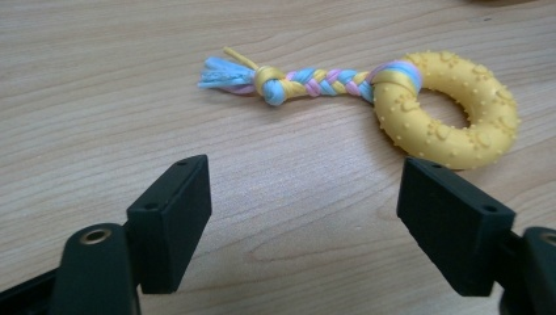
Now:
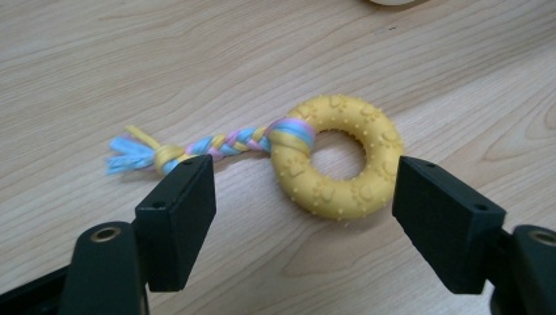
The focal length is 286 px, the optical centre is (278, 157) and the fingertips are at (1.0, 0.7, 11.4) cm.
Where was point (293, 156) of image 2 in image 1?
[405, 93]
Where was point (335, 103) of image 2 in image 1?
[446, 57]
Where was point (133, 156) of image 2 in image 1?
[231, 72]
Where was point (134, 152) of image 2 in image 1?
[232, 69]
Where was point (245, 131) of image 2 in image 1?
[347, 72]
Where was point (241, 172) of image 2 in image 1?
[335, 113]
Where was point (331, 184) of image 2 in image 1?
[444, 126]
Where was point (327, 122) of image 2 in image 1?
[434, 76]
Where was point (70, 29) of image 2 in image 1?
out of view
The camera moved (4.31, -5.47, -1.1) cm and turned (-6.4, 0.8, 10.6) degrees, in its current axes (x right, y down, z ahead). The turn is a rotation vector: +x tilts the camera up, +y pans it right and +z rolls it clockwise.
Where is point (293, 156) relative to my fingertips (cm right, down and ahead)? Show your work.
In image 1: (405, 93)
Lens distortion: small
With the camera's turn undone = (405, 93) rotated by (6.4, -0.8, -10.6) degrees = (387, 36)
Disparity in y = 36 - 156 = -120 px
Pixels from centre = 36 - 157 = -121 px
Depth = (focal length * move down - pixels from centre * move ahead) / disparity = (286 * (-5.47) - (-121) * (-1.1)) / (-120) = (-1564.42 - 133.1) / (-120) = -1697.52 / (-120) = 14.1 cm
Right of the camera = (x - centre x) * depth / focal length = (293 - 278) * 14.1 / 286 = 0.7 cm
Down from the camera = (y - centre y) * depth / focal length = (156 - 157) * 14.1 / 286 = 0.0 cm
From the fingertips = (right, down, depth) - fingertips = (0.7, 0.0, 14.1) - (1.0, 0.7, 11.4) = (-0.3, -0.7, 2.7) cm
Is that point where the fingertips would close? no
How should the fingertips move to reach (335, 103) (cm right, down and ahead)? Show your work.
In image 1: (446, 57)
Lens distortion: small
With the camera's turn undone = (446, 57) rotated by (6.4, -0.8, -10.6) degrees = (424, -10)
Disparity in y = -10 - 103 = -113 px
Pixels from centre = -10 - 157 = -167 px
Depth = (focal length * move down - pixels from centre * move ahead) / disparity = (286 * (-5.47) - (-167) * (-1.1)) / (-113) = (-1564.42 - 183.7) / (-113) = -1748.12 / (-113) = 15.5 cm
Right of the camera = (x - centre x) * depth / focal length = (335 - 278) * 15.5 / 286 = 3.1 cm
Down from the camera = (y - centre y) * depth / focal length = (103 - 157) * 15.5 / 286 = -2.9 cm
From the fingertips = (right, down, depth) - fingertips = (3.1, -2.9, 15.5) - (1.0, 0.7, 11.4) = (2.1, -3.6, 4.1) cm
Is that point where the fingertips would close? no
